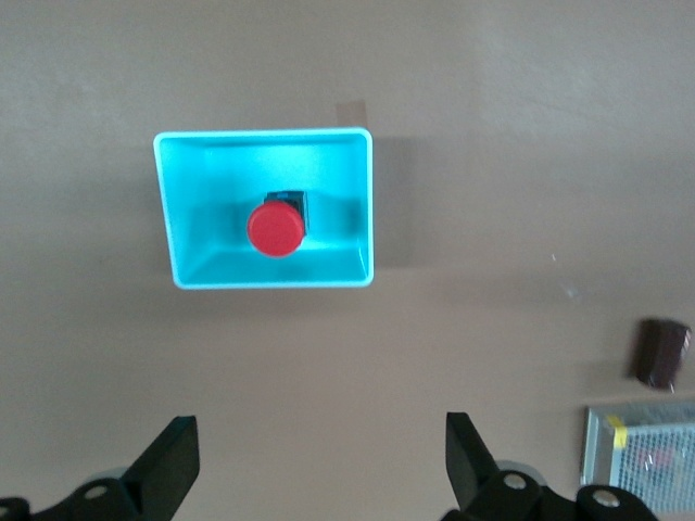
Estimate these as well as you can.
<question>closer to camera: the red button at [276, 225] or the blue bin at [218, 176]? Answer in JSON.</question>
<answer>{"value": "red button"}</answer>
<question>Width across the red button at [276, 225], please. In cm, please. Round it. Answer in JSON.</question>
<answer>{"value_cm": 4}</answer>
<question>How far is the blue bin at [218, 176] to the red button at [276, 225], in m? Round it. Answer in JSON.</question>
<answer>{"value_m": 0.10}</answer>
